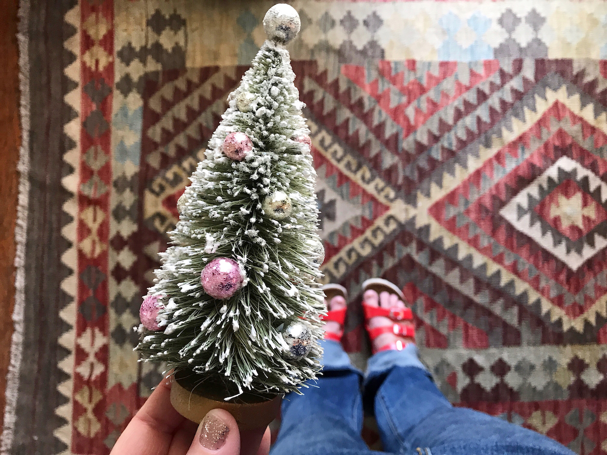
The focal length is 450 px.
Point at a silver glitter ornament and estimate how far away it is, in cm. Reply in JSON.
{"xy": [282, 23], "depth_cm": 18.3}
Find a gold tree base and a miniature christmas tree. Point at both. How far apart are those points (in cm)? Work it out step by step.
Gold tree base: at (214, 400), depth ≈ 18.6 cm
Miniature christmas tree: at (246, 243), depth ≈ 18.8 cm
Offset across the image ≈ 6.5 cm
Depth offset = 18.8 - 18.6 = 0.2 cm
Total distance = √(offset across the image² + depth offset²) = √(6.5² + 0.2²) = 6.5 cm
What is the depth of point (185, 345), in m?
0.19
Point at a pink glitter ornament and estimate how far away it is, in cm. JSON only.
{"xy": [221, 278], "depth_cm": 17.1}
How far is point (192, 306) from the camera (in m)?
0.18
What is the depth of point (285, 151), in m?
0.19
